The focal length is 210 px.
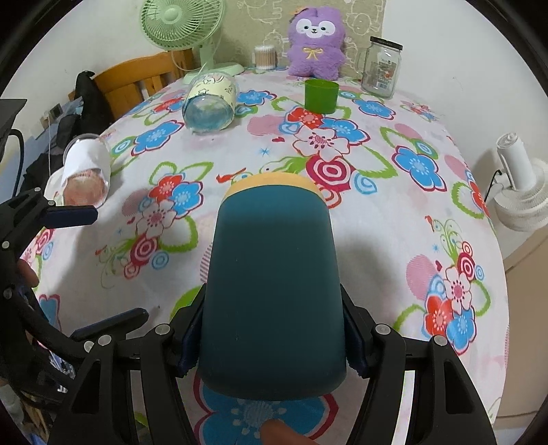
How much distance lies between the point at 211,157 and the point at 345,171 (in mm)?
145

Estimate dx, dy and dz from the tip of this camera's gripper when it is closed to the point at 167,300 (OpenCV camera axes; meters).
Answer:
(-0.075, 0.011, 0.002)

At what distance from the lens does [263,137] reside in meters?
0.235

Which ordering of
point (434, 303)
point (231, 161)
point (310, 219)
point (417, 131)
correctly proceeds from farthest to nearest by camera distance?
point (417, 131) → point (231, 161) → point (434, 303) → point (310, 219)

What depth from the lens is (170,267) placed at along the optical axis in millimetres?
145

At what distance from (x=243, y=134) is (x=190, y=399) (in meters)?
0.272

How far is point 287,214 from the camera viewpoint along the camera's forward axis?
0.095 metres

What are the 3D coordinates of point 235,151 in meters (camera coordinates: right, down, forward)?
(-0.041, -0.092, 0.220)

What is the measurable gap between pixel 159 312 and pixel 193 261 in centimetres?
4.6

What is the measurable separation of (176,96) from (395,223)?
0.492m

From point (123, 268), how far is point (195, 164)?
0.432 feet

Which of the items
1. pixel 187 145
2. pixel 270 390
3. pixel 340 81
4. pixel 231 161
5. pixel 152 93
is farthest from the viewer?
pixel 152 93

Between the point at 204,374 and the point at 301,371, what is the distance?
1.55 inches

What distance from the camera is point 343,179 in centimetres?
19.1

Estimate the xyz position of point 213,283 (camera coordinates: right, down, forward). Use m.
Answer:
(-0.026, 0.022, 0.089)

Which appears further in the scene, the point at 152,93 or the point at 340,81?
the point at 152,93

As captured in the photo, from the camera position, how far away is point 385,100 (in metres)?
0.339

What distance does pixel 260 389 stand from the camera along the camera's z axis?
6.2 cm

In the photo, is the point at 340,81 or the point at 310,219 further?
the point at 340,81

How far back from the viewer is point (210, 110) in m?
0.215

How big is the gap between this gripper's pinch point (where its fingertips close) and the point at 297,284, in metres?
0.052

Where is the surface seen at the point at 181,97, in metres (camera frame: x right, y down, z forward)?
(-0.199, -0.295, 0.356)

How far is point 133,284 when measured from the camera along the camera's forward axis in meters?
0.136

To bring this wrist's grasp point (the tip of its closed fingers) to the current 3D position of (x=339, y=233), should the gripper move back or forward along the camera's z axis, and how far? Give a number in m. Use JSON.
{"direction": "forward", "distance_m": 0.029}

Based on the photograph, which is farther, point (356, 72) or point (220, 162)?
point (356, 72)

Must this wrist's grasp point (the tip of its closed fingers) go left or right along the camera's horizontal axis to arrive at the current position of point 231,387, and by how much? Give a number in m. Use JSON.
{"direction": "left", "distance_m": 0.017}

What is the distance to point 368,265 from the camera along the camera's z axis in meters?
0.142
